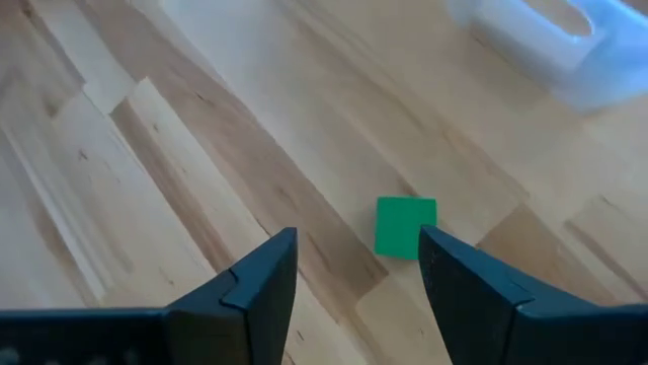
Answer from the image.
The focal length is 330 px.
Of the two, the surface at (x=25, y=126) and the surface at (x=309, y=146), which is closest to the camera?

the surface at (x=309, y=146)

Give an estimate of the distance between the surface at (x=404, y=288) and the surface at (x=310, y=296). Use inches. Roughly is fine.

2 inches

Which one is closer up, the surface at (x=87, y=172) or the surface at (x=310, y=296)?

the surface at (x=310, y=296)

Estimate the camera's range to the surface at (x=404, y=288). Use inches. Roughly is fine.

7 inches

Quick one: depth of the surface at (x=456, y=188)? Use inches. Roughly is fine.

8 inches

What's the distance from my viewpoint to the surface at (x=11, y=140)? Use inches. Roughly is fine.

11 inches

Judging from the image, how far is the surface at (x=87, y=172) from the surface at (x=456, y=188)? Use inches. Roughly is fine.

11 inches

